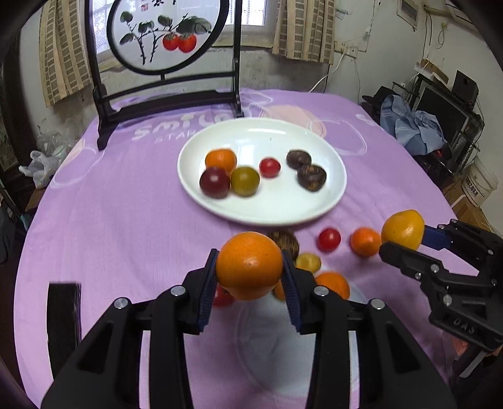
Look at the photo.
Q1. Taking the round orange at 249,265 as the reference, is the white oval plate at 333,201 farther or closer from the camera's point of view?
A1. Farther.

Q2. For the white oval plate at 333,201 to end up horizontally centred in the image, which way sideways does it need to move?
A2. Left.

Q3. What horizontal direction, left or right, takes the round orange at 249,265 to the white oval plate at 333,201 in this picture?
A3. Right.

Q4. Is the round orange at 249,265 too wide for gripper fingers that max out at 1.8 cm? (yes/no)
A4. Yes.

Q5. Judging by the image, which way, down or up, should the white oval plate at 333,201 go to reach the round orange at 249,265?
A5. Down.

